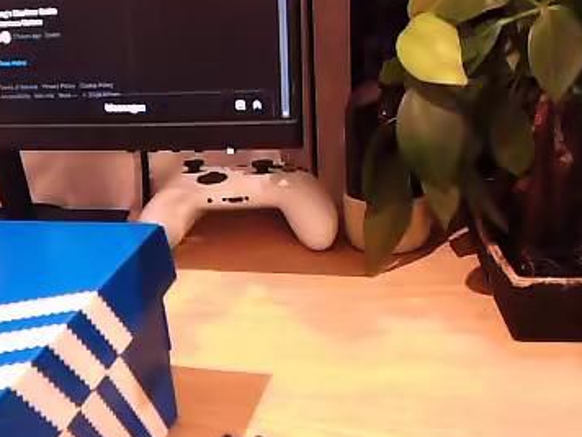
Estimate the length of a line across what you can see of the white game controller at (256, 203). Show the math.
Real size ≈ 14.8 cm
Opposite edges: (150, 201), (334, 205)
Size in pixels = √((334 - 150)² + (205 - 201)²) = 184 px
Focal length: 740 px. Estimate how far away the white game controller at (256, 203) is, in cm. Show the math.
Depth = focal length · real size / size in pixels = 740 · 14.8 / 184 = 59.5 cm
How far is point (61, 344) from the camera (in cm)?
26.9
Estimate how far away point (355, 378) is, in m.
0.43
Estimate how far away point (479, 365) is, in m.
0.43
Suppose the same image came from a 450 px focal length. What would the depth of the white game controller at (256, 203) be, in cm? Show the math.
Depth = focal length · real size / size in pixels = 450 · 14.8 / 184 = 36.2 cm
